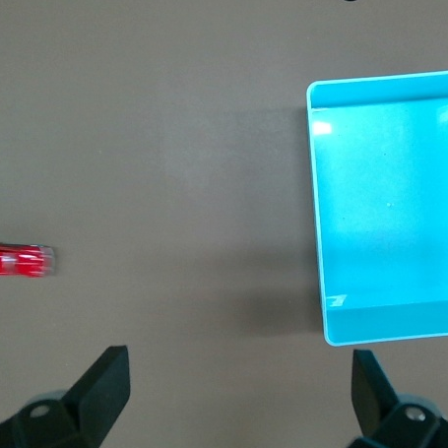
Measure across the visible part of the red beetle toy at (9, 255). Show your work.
Real size ≈ 4.3 cm
Opposite edges: (9, 275), (10, 244)
Apparent size = √((10 - 9)² + (275 - 244)²) = 31 px
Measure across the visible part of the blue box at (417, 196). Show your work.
Real size ≈ 31.8 cm
Opposite edges: (408, 75), (428, 337)
Apparent size = √((428 - 408)² + (337 - 75)²) = 263 px
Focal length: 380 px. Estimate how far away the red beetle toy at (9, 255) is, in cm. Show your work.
Depth = focal length · real size / apparent size = 380 · 4.3 / 31 = 52.7 cm
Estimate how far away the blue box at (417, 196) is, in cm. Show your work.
Depth = focal length · real size / apparent size = 380 · 31.8 / 263 = 45.9 cm
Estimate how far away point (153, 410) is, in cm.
58.3
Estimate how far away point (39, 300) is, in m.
0.565
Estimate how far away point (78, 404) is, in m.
0.113
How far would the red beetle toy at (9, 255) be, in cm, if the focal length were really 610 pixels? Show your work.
Depth = focal length · real size / apparent size = 610 · 4.3 / 31 = 84.6 cm
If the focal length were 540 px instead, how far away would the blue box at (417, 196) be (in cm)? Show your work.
Depth = focal length · real size / apparent size = 540 · 31.8 / 263 = 65.3 cm
